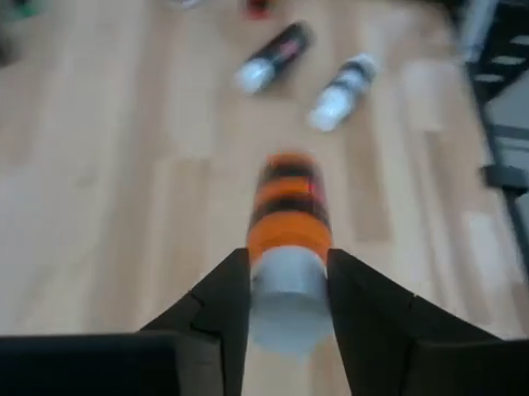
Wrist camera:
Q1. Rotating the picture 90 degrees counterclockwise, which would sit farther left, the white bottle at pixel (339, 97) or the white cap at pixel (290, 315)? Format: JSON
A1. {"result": "the white bottle"}

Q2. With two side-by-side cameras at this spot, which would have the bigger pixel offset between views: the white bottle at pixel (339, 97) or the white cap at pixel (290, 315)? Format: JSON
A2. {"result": "the white cap"}

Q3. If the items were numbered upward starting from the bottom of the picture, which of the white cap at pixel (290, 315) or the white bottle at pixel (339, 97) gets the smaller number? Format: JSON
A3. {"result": "the white cap"}

